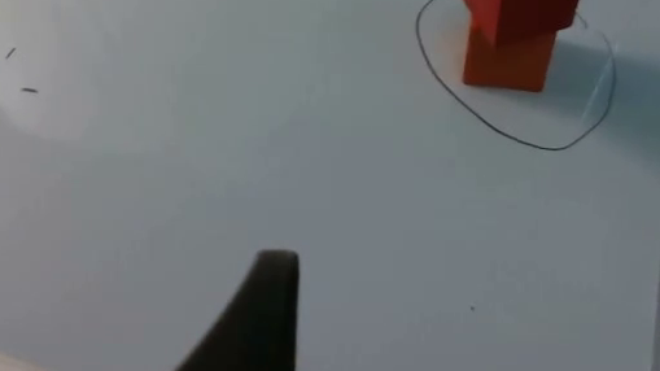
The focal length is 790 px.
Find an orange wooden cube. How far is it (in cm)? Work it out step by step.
Location: (516, 66)
Edge pixels: (467, 51), (547, 64)
Apparent size = √((547 − 467)² + (64 − 51)²) = 81 px
True size ≈ 4.7 cm
Depth = focal length × true size ÷ apparent size = 790 × 4.7 ÷ 81 = 45.8 cm
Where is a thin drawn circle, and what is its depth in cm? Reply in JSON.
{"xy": [499, 131], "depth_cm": 46.7}
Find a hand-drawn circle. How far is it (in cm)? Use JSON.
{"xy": [551, 119], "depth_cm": 47.0}
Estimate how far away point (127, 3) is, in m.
0.569
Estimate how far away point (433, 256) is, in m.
0.417
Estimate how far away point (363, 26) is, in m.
0.535
